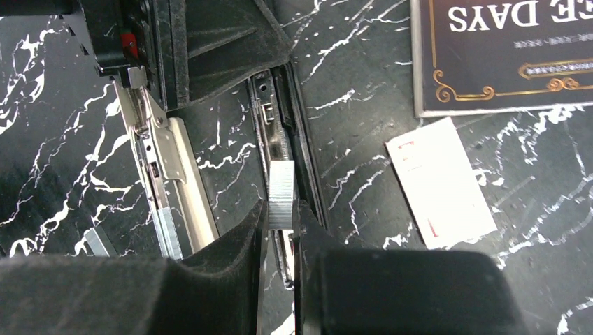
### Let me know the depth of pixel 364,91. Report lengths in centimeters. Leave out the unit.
19.4

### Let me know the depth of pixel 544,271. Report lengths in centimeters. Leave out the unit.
17.0

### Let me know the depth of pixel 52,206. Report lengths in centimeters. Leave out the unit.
26.6

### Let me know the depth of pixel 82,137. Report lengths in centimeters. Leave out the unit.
25.5

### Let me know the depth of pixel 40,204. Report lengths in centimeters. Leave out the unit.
26.9

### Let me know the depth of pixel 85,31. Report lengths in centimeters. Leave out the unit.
10.8

